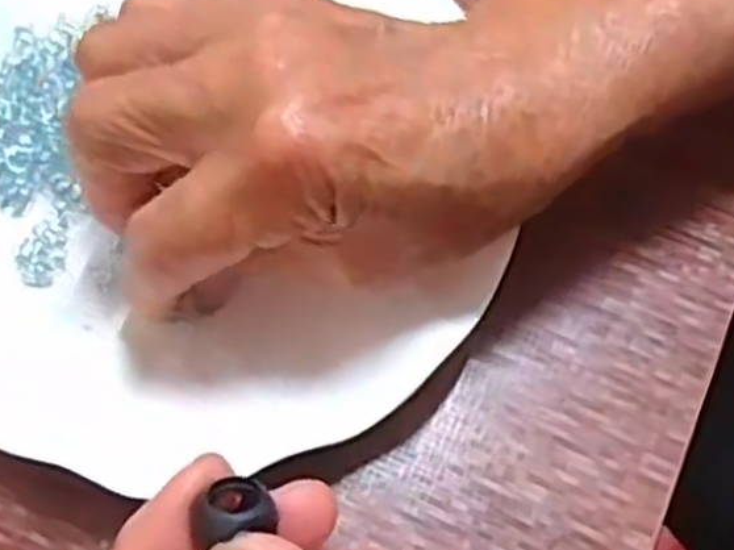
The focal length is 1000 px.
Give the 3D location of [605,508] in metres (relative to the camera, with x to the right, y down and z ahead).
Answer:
(0.240, 0.236, 1.028)

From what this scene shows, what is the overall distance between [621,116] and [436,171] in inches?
1.97

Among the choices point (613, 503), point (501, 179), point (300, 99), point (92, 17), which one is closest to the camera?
point (300, 99)

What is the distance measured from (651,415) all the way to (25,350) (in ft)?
2.708

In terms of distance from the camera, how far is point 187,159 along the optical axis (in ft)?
0.745

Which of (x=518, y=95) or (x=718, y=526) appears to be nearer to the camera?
(x=518, y=95)

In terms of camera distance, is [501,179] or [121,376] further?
[121,376]

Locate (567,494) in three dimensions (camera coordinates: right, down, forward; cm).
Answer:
(20.4, 22.3, 103.6)

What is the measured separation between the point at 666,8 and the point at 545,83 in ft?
0.117

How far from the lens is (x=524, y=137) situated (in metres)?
0.224

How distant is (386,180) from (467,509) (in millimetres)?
906

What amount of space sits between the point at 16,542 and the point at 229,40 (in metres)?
0.136

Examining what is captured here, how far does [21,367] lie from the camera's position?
0.252m

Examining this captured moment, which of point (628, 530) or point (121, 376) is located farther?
point (628, 530)

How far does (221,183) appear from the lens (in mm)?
207

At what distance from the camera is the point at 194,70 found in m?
0.218

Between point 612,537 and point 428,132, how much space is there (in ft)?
2.971

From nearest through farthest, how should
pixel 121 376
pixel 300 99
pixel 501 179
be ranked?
pixel 300 99, pixel 501 179, pixel 121 376

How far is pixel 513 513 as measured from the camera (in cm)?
105.8

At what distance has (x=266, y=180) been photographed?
0.668 feet

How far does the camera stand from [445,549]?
1082 mm

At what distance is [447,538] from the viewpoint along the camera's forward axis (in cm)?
108.2

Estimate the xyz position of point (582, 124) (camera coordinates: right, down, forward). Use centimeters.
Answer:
(4.9, -3.4, 23.1)
